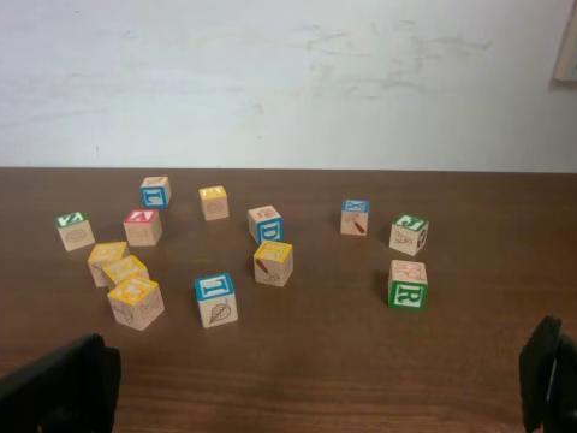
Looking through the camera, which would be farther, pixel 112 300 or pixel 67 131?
pixel 67 131

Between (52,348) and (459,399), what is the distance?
1.031ft

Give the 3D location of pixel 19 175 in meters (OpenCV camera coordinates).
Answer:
(-0.430, -0.066, 0.632)

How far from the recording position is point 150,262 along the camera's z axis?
1.364 ft

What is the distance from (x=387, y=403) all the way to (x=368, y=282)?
0.132m

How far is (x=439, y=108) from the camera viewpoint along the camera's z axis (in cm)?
57.1

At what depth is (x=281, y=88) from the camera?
57.0 cm

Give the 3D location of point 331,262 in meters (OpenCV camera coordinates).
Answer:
(0.045, 0.049, 0.410)

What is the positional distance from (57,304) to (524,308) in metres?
0.426

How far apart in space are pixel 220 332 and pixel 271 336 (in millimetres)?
43

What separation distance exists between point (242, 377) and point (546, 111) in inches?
22.44

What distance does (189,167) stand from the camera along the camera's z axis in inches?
25.28

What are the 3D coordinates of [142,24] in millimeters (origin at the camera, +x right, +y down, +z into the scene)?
(-201, -264, 538)

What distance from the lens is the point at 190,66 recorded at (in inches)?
22.15

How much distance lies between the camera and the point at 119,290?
1.088 ft

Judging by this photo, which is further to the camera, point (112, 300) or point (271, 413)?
point (112, 300)

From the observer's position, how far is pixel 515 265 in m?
0.400

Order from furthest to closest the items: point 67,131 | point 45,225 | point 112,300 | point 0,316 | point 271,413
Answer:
point 67,131, point 45,225, point 0,316, point 112,300, point 271,413

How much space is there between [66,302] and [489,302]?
15.39 inches

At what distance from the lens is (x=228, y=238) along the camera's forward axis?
1.493 feet

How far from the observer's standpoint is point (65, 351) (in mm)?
79

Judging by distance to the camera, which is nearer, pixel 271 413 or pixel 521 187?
pixel 271 413

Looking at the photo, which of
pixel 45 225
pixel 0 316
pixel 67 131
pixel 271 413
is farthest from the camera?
pixel 67 131
